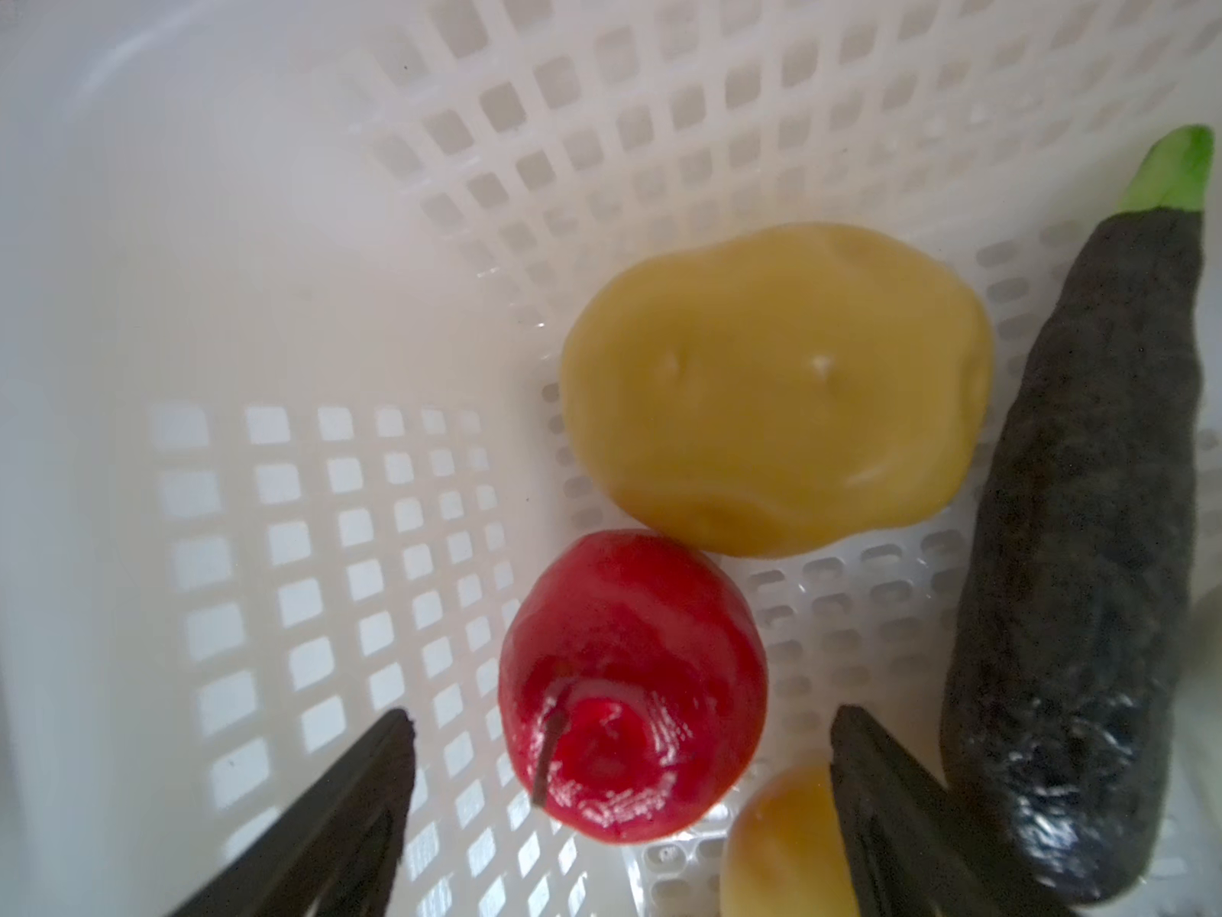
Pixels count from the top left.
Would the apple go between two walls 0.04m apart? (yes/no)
no

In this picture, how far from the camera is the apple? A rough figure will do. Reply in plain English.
Roughly 0.10m from the viewpoint.

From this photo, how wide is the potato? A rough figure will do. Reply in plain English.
Maybe 0.09m.

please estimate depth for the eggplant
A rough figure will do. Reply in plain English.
Maybe 0.10m.

